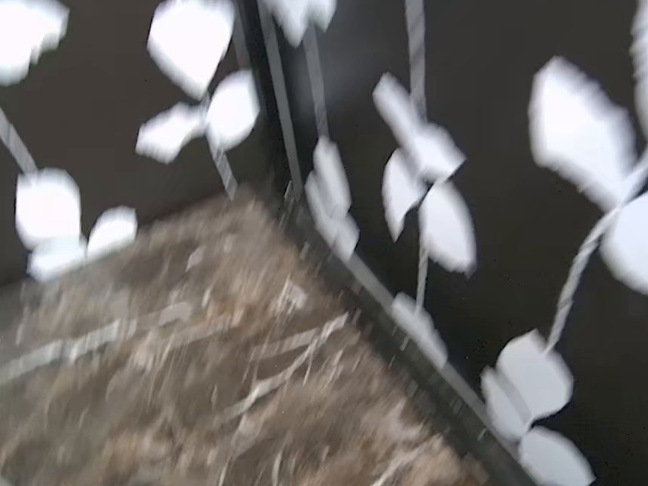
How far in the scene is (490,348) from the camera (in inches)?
18.66

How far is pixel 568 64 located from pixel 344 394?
1.141 feet

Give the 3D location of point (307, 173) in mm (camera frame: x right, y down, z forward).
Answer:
(-19, -88, 760)

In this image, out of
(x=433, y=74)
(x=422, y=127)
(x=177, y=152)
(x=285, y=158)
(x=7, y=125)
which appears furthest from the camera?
(x=285, y=158)

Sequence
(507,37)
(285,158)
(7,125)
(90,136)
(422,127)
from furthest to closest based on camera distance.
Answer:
(285,158) → (90,136) → (7,125) → (422,127) → (507,37)

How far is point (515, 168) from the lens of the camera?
35.9 cm

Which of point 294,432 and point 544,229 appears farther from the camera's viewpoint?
point 294,432

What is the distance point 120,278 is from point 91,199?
10.9 cm

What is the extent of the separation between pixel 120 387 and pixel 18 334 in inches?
6.49

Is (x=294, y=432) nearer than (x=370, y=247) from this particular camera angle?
Yes

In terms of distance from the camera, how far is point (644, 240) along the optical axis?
0.279 meters

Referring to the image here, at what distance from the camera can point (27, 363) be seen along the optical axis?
59.6 centimetres

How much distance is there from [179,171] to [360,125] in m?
0.309

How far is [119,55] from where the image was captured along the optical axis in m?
0.649

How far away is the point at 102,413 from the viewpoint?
536 mm

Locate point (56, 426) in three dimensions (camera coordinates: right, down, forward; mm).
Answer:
(-274, 180, 532)

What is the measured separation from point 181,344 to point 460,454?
32.9 centimetres

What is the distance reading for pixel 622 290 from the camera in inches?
12.01

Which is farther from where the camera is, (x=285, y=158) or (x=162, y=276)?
(x=285, y=158)

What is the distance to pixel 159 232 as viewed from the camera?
2.405ft

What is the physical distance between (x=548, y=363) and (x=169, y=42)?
1.812 feet

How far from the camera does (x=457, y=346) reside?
0.532 metres

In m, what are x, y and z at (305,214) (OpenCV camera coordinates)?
(-0.024, -0.034, 0.775)
